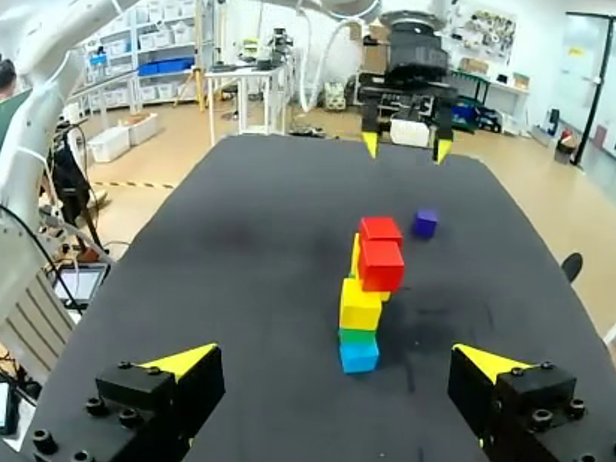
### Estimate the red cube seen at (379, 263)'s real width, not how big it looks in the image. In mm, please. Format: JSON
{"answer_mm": 33}

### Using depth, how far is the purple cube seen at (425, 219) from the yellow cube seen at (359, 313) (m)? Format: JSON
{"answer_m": 0.255}

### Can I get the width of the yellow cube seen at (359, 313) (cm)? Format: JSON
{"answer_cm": 3.0}

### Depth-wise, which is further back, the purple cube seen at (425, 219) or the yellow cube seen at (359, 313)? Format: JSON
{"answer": "purple cube"}

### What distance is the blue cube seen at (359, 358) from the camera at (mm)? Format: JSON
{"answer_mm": 270}

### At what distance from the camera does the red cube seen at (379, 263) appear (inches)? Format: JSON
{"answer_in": 9.3}

